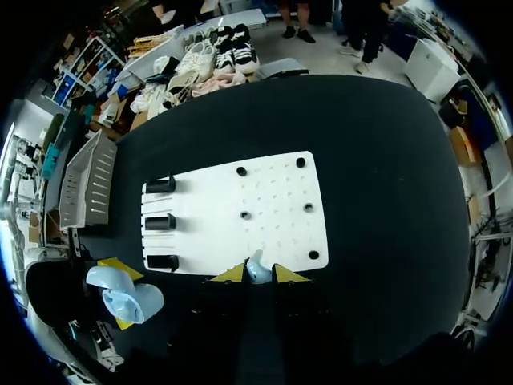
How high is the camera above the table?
The camera is 22.4 centimeters above the table.
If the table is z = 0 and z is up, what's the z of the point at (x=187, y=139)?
Relative to the table, the height of the point at (x=187, y=139) is 0.0 centimeters.
